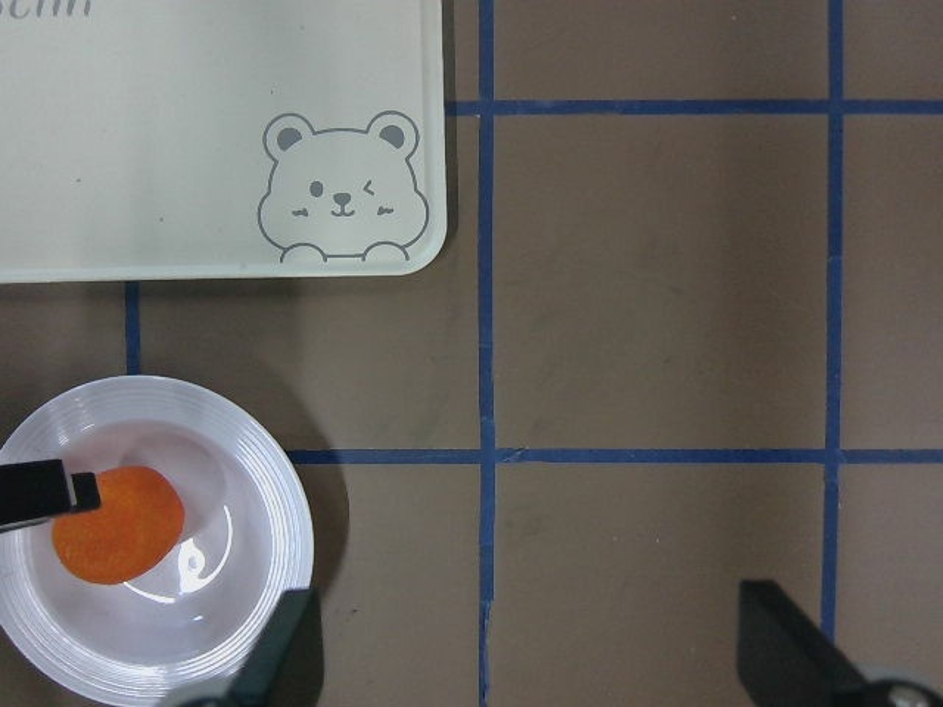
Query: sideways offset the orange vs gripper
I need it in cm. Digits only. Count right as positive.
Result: -23.1
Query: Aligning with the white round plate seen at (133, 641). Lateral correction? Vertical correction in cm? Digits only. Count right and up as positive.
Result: (-24.7, -16.7)
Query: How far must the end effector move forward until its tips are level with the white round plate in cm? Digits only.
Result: 29.2
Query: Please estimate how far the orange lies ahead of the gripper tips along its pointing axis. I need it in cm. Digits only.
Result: 24.4
